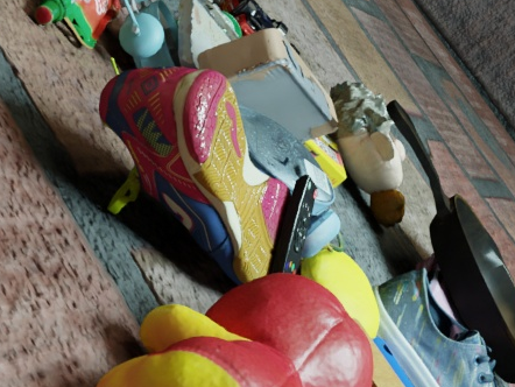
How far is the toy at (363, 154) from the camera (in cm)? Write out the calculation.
Edges: (344, 82), (398, 224)
Physical size ≈ 17.3 cm
Size in the image = √((398 − 344)² + (224 − 82)²) = 152 px
Focal length ≈ 1070 px
Depth = focal length × physical size / size in the image = 1070 × 17.3 / 152 = 121.8 cm
